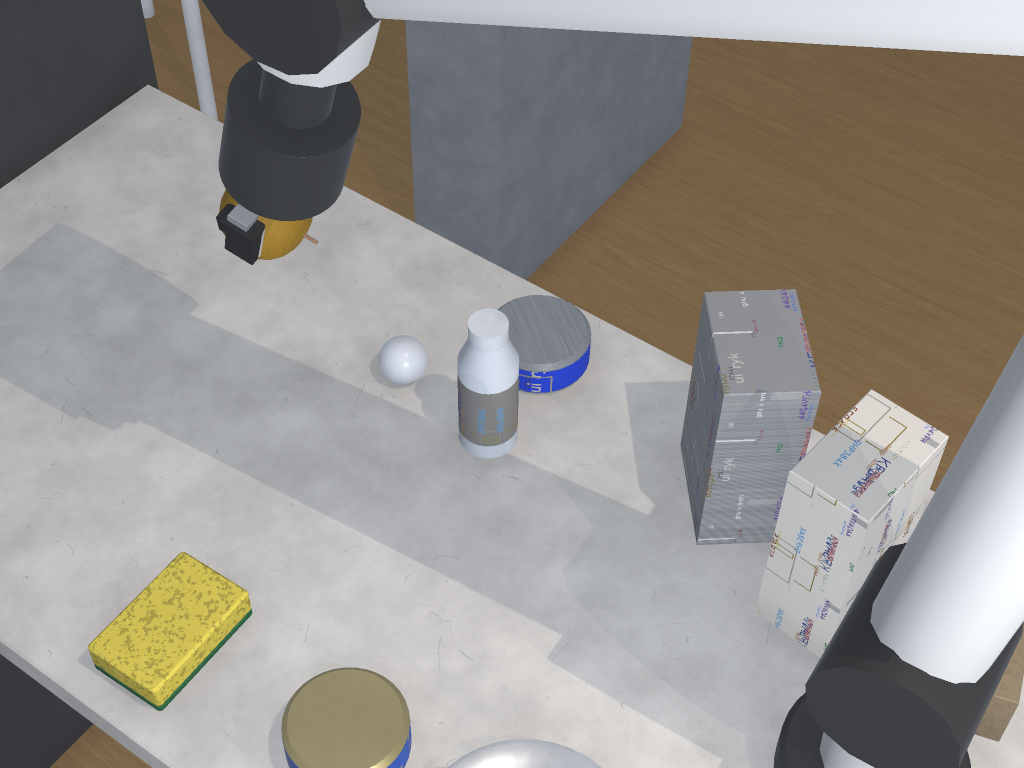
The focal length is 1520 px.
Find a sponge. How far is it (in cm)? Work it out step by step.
Pixel: (170, 630)
Opposite edges: (120, 683), (220, 575)
Span in pixels = sqrt((220 - 120)**2 + (683 - 575)**2) = 147 px
Real span ~ 10.1 cm
Distance = focal length * real span / span in pixels = 1520 * 10.1 / 147 = 104.4 cm
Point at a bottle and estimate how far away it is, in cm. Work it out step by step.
Pixel: (488, 386)
Opposite edges: (458, 383), (518, 383)
Span in pixels = 518 - 458 = 60 px
Real span ~ 4.5 cm
Distance = focal length * real span / span in pixels = 1520 * 4.5 / 60 = 114.0 cm
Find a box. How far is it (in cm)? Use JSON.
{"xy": [846, 515], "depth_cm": 96.5}
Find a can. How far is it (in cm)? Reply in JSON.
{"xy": [548, 342], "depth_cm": 123.0}
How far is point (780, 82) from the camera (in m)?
2.86
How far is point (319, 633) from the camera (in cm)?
109.0
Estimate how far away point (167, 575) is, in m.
1.09
